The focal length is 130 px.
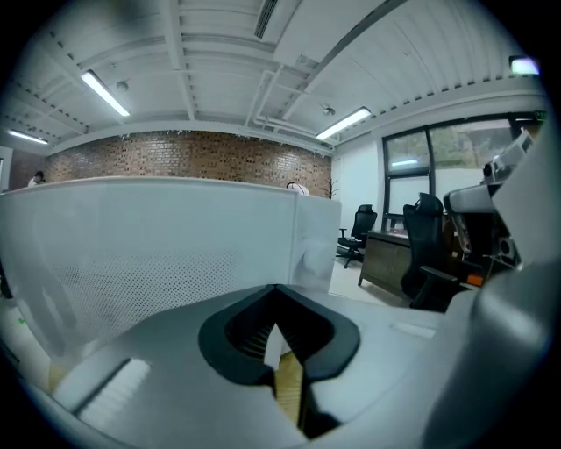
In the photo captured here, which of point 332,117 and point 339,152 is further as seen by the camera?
point 339,152

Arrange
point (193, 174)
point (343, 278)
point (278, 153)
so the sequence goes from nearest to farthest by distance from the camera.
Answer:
point (343, 278), point (193, 174), point (278, 153)

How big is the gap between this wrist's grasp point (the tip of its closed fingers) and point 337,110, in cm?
321.0

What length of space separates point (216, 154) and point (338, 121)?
7.931ft

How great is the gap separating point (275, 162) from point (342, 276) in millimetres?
2651

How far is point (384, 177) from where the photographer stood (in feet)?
7.57

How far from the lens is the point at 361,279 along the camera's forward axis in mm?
1585

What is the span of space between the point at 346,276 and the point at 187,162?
11.642 ft

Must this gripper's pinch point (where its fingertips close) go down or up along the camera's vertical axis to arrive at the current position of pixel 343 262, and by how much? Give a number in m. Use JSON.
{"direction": "down", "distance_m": 0.755}

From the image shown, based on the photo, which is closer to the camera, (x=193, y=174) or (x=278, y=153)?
(x=193, y=174)

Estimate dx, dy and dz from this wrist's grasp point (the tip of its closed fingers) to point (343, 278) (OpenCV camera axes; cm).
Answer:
(98.1, 80.2, 170.7)

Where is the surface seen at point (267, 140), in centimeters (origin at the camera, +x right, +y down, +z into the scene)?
(-24.4, -187.3, 273.2)

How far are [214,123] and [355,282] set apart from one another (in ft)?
12.88

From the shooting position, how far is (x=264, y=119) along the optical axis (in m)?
2.17

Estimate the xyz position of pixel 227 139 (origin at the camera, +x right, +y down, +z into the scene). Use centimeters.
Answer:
(-107.2, -174.4, 241.5)

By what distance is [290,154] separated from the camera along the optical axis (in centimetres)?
297.1

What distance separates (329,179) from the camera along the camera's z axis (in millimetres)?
3458

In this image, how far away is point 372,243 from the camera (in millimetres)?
1467

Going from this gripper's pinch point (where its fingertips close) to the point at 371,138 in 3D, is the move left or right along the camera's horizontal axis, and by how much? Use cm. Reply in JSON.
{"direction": "right", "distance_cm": 203.8}

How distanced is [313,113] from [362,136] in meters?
1.28

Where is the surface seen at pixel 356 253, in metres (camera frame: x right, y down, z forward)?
(1.645, 0.644, 2.524)

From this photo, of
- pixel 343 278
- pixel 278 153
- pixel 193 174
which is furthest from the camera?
pixel 278 153

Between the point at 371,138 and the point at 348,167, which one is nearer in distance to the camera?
the point at 371,138

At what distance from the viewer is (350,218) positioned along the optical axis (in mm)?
2936

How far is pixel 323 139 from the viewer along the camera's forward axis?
9.395 feet

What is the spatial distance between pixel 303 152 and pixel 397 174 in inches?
86.98

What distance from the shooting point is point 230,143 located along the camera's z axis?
245.2cm
